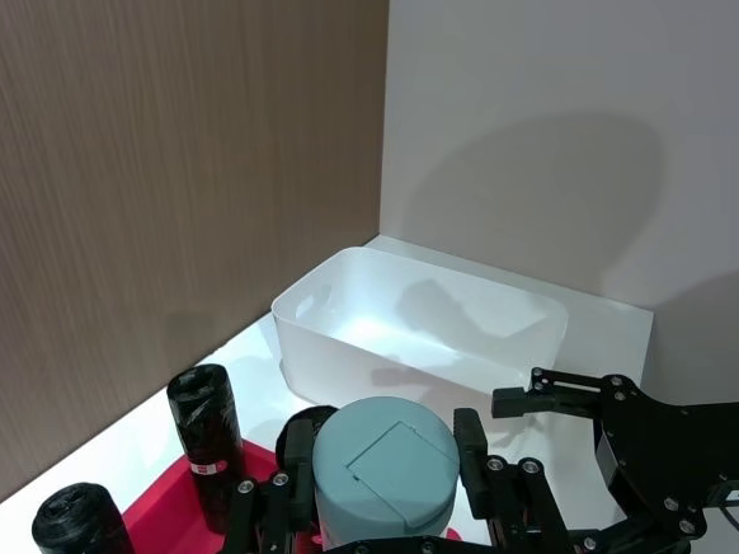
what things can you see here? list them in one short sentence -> there's a white bin, a pale blue-green round-topped container, some black plastic-wrapped rolls, something flat and red, and black gripper parts.
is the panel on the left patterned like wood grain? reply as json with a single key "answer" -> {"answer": "yes"}
Distance from camera: which is greater, point (497, 436) or the white box located at (413, 336)? -> The white box located at (413, 336).
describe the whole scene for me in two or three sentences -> a white plastic bin sits on a white surface in a corner between a wood-grain panel and a plain pale wall. in front of it, a pale blue-green container is between black gripper fingers, with shiny black rolls and something red to the left. soft shadows fall across the wall and the bin.
What's the distance to point (10, 407) from the camera position (mm)? -> 450mm.
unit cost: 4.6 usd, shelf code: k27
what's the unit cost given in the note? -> 4.6 usd
